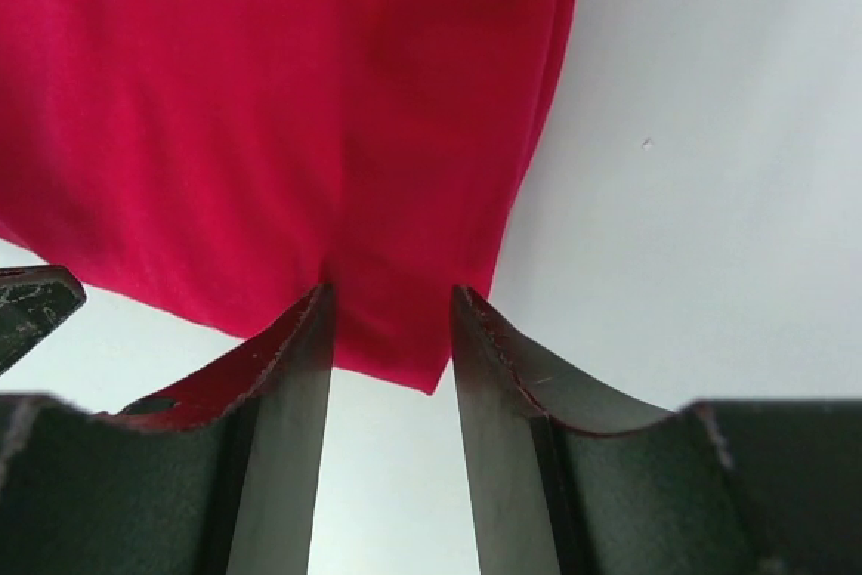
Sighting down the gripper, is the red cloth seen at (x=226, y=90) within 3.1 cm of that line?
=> Nope
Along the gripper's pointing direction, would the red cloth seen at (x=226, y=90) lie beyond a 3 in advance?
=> Nope
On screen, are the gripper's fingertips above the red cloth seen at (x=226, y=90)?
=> Nope
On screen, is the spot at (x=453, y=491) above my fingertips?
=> Nope
